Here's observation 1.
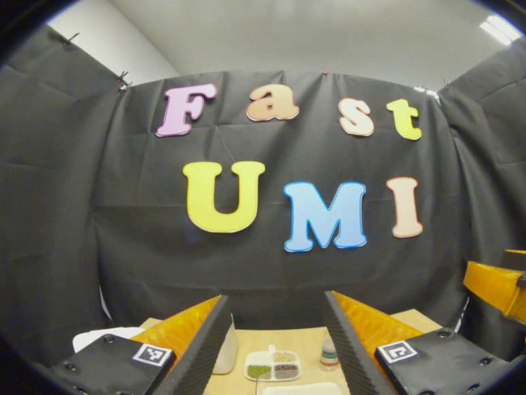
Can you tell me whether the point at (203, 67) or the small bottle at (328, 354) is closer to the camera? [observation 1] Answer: The small bottle at (328, 354).
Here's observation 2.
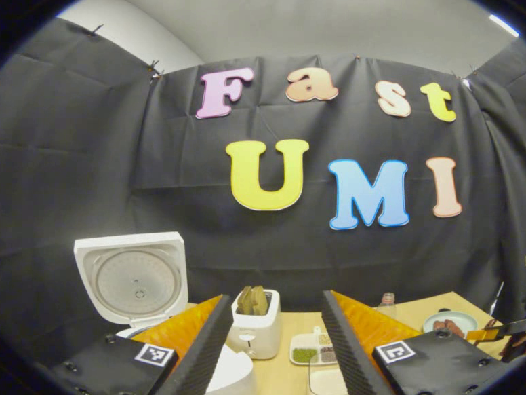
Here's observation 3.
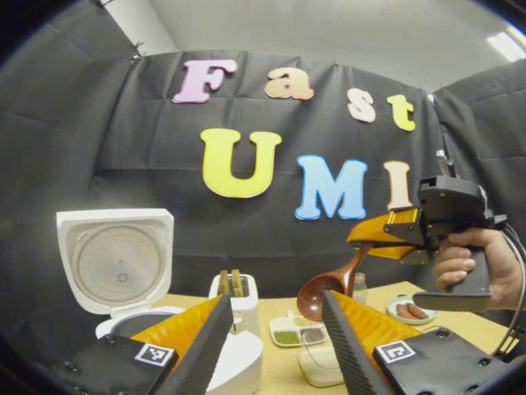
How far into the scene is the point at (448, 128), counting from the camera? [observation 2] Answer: Around 740 millimetres.
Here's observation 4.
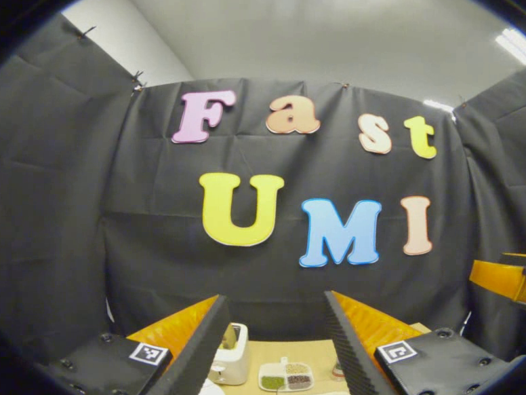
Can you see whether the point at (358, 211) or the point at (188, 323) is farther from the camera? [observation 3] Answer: The point at (358, 211).
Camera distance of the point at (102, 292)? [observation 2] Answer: Around 340 millimetres.
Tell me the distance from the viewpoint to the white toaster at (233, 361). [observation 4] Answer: Around 415 millimetres.
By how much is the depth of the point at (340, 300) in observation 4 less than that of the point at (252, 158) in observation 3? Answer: 808 millimetres.
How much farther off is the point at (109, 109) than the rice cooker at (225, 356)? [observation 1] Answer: Around 450 millimetres.
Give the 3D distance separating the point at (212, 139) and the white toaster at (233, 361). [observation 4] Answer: Around 961 millimetres.
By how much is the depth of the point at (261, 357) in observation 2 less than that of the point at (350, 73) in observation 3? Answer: 546 millimetres.
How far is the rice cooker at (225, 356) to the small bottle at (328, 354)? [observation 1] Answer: Around 298 millimetres.
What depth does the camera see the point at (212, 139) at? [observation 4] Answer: Around 939 millimetres.
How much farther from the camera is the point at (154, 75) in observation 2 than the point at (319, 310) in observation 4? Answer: 231 millimetres.
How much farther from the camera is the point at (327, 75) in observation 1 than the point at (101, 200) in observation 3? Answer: 175 millimetres.
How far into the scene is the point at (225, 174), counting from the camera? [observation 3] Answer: Around 912 millimetres.
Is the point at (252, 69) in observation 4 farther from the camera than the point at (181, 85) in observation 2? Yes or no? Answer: Yes.
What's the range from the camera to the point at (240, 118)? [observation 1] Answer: Around 951 millimetres.
